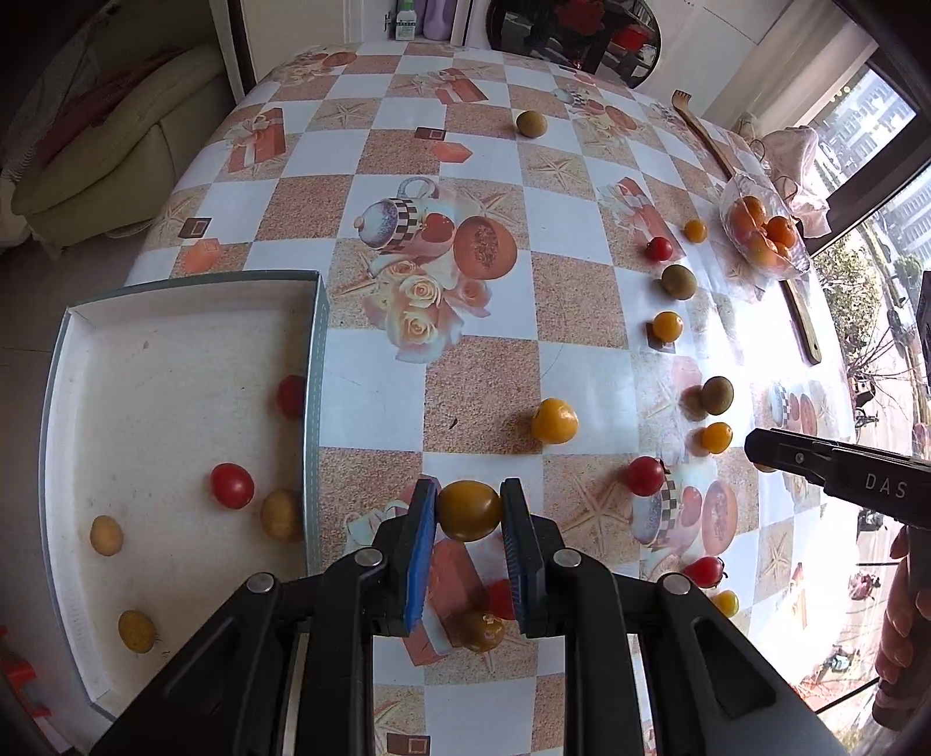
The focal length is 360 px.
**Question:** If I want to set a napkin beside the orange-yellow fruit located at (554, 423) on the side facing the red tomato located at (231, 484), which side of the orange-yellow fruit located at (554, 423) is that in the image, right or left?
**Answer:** Left

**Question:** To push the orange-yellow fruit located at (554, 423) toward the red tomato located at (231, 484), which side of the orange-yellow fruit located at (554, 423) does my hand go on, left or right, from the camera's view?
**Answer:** Right

